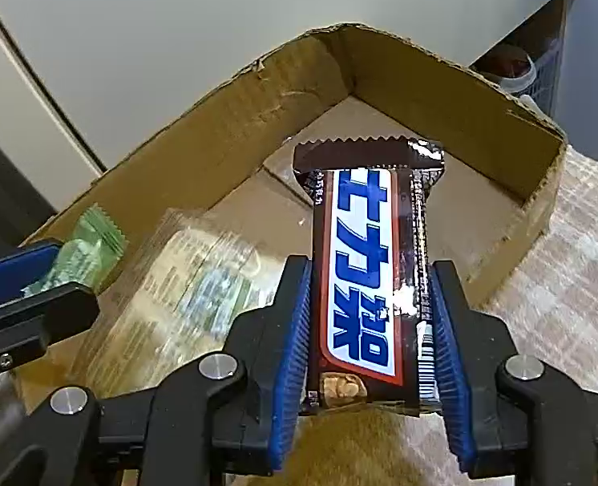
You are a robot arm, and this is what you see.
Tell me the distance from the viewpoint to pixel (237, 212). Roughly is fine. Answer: 30 centimetres
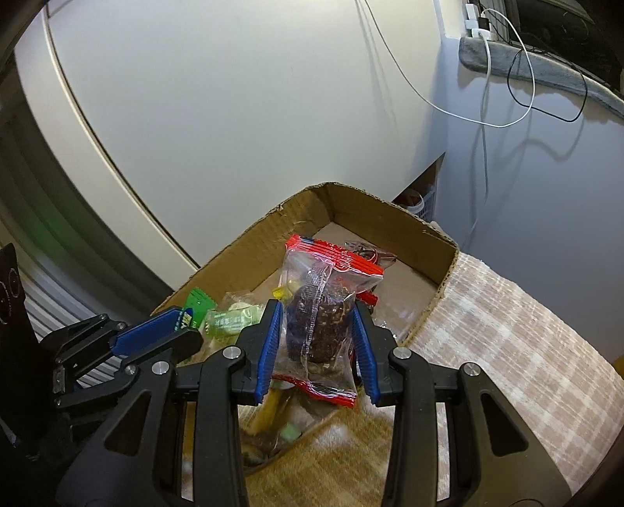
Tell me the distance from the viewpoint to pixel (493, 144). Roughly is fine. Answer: 42 centimetres
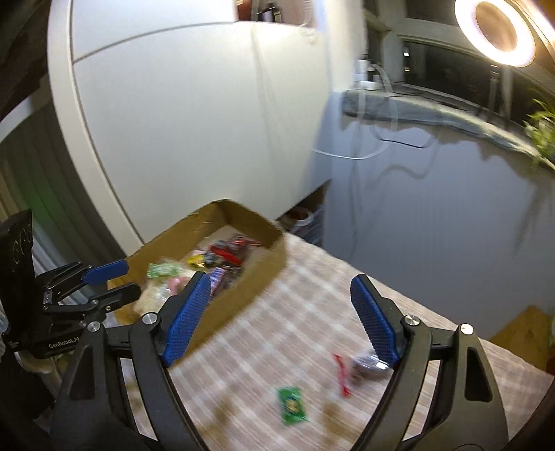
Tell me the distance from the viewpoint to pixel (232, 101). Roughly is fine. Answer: 37 centimetres
